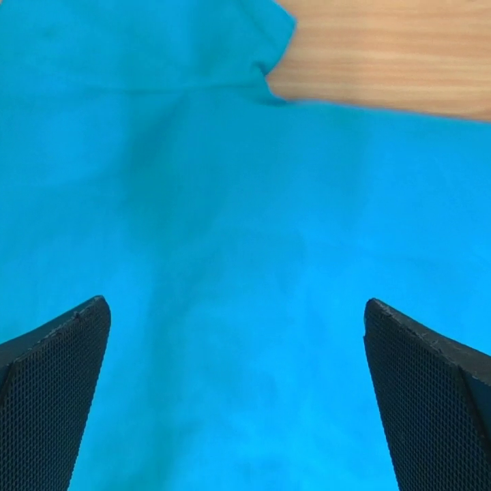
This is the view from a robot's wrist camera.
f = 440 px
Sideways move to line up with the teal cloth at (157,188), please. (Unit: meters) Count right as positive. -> -0.054
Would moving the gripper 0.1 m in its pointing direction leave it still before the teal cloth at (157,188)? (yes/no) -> yes
